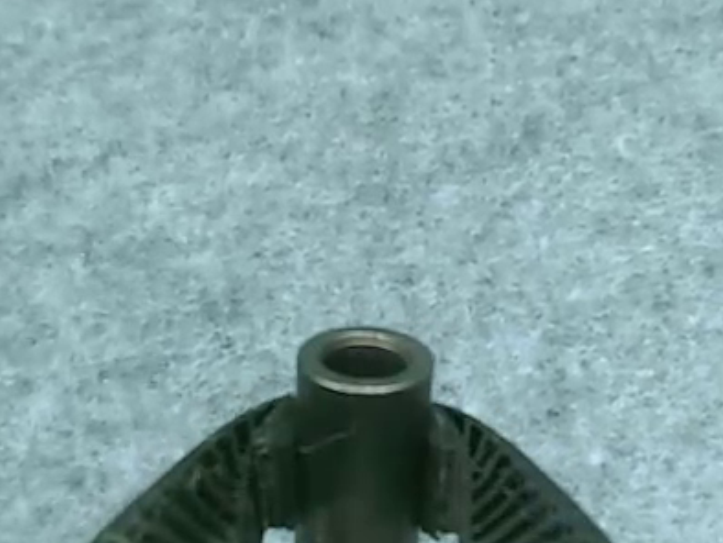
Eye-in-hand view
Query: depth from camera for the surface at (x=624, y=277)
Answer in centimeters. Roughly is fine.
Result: Approximately 16 cm.
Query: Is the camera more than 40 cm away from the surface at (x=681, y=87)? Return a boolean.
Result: False
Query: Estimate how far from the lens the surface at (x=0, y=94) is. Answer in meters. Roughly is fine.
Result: Approximately 0.17 m.
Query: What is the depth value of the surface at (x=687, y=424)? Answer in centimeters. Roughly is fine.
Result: Approximately 16 cm.
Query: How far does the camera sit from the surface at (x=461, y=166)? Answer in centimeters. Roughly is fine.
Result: Approximately 16 cm.
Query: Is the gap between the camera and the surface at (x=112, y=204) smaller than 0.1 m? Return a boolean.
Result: False
